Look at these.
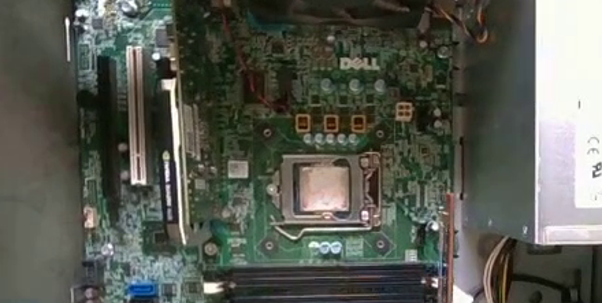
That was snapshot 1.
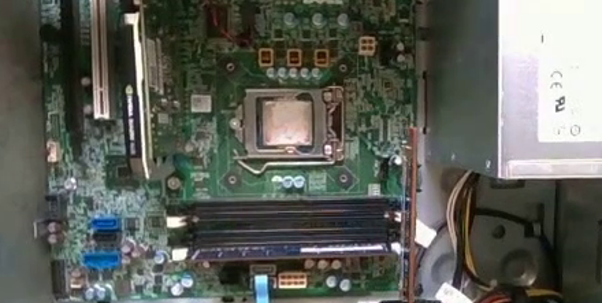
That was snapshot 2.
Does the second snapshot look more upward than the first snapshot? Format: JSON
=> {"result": "no"}
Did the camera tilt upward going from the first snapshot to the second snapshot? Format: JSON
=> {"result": "no"}
